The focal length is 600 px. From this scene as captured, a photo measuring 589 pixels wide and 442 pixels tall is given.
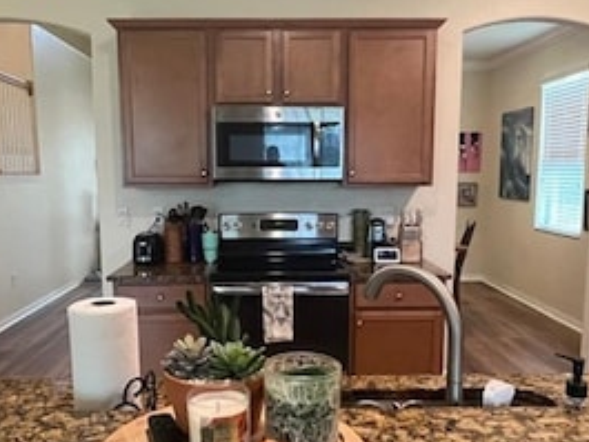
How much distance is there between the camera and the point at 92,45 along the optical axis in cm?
369

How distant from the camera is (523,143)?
6.32 meters

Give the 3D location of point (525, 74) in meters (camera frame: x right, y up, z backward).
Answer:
(2.37, 1.49, -6.33)

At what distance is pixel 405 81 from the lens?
3549 mm

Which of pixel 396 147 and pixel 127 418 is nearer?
pixel 127 418

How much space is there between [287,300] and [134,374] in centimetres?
208

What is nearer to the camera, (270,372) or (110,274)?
(270,372)

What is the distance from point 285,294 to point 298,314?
137mm

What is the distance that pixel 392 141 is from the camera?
3587 millimetres

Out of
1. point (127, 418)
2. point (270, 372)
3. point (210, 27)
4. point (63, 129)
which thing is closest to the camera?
point (270, 372)

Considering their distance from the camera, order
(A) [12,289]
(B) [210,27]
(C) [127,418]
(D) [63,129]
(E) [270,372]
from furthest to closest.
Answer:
(D) [63,129] → (A) [12,289] → (B) [210,27] → (C) [127,418] → (E) [270,372]

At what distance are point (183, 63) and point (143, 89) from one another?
0.28 m

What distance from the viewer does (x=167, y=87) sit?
350 centimetres

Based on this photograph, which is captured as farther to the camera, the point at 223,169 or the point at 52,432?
the point at 223,169

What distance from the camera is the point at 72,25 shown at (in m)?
3.68

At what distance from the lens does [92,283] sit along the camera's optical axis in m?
7.67

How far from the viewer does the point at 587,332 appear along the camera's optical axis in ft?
13.2

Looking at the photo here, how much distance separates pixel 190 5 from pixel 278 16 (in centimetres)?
55

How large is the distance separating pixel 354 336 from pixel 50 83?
526cm

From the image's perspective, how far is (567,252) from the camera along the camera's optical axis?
5450 mm

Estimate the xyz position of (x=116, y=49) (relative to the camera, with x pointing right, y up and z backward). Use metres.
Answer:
(-1.10, 1.04, -3.71)

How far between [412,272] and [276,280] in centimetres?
210

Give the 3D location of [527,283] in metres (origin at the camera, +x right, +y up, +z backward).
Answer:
(2.41, -0.67, -6.28)
